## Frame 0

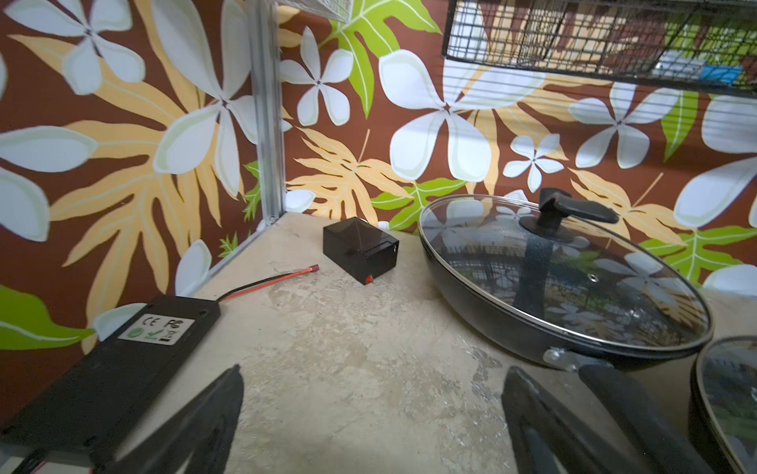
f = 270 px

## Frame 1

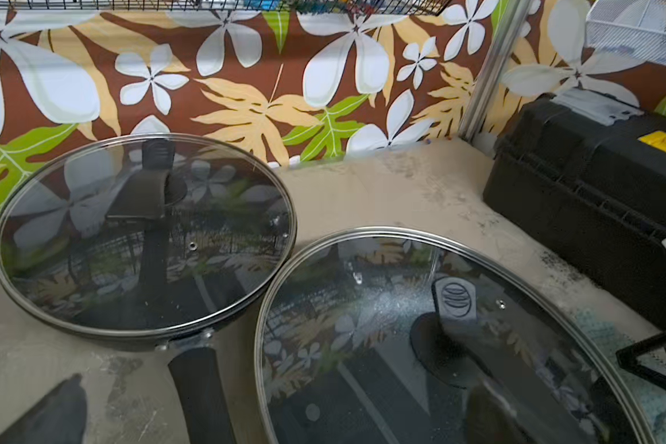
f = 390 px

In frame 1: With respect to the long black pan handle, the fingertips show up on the right side of the frame.
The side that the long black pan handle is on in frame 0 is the right.
